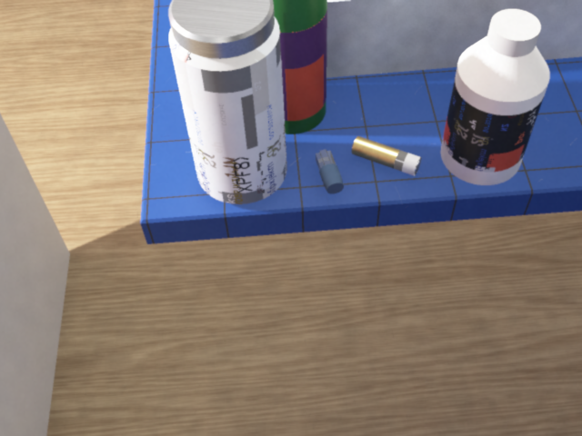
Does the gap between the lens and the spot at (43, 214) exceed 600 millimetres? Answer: yes
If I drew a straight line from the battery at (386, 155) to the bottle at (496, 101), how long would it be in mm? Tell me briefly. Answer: The distance is about 96 millimetres.
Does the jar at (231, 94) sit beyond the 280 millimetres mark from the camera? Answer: yes
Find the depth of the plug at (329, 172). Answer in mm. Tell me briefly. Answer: Estimated at 522 millimetres.
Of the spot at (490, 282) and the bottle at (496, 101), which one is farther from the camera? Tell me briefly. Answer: That's the spot at (490, 282).
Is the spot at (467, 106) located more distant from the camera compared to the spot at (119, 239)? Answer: no
